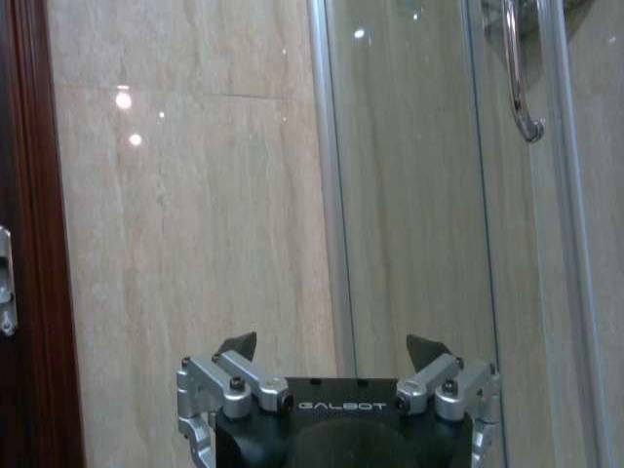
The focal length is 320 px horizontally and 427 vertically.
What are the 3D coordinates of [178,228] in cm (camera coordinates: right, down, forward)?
(-24.0, -1.0, 55.8)

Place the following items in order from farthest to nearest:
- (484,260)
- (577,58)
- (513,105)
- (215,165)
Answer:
(215,165) > (484,260) > (513,105) > (577,58)

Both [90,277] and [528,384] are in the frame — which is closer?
[528,384]

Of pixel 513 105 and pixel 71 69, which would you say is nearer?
pixel 513 105

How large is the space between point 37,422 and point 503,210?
29.35 inches

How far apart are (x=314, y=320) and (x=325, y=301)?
3.7 centimetres

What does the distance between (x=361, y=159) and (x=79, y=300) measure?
551 mm

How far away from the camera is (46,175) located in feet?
1.682

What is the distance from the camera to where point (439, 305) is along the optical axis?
558 mm

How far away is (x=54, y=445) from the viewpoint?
0.503 metres

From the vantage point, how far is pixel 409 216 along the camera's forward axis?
0.611 metres

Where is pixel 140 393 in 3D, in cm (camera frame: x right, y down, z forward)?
(-29.3, 19.9, 53.0)

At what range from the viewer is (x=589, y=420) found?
1.210 ft

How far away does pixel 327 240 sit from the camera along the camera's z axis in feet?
2.202

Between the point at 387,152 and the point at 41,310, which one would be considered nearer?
the point at 41,310

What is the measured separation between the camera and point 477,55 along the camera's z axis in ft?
1.518

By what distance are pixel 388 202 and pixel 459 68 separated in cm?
23.0

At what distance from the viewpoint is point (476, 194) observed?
479 mm

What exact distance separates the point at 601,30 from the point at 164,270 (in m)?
0.636

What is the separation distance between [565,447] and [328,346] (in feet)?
1.296

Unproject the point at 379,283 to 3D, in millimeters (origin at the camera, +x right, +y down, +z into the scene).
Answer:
(137, 75, 675)

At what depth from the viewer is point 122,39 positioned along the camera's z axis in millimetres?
535

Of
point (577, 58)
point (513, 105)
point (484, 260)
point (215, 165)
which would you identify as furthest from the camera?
point (215, 165)
